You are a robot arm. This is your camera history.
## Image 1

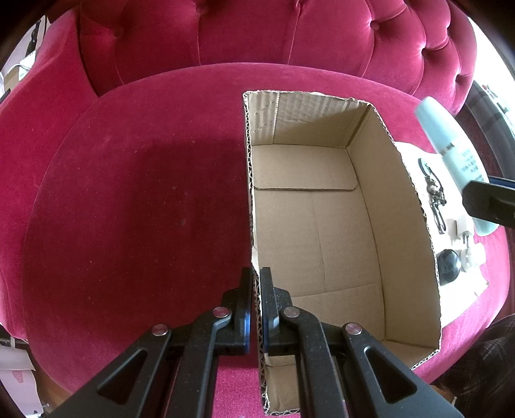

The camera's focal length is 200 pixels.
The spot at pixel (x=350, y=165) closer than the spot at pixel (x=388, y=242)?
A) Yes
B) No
B

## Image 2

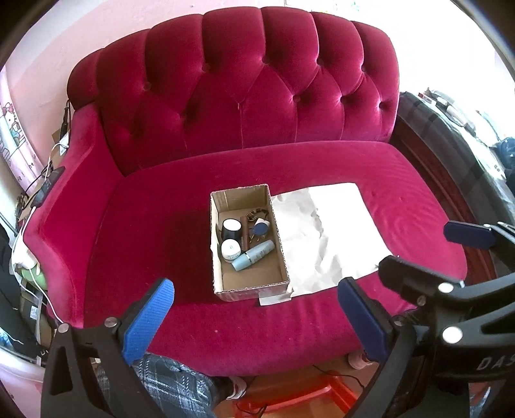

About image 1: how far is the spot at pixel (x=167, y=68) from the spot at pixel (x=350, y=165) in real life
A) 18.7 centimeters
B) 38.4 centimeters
B

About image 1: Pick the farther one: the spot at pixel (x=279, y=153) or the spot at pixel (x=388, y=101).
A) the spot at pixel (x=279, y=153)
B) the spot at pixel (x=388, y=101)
B

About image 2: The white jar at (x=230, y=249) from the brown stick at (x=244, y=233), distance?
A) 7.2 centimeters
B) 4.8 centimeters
B

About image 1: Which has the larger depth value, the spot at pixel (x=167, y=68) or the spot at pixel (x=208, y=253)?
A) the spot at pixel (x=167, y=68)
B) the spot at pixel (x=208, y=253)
A

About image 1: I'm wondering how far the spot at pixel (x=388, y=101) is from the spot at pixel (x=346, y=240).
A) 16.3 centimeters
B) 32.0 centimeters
B

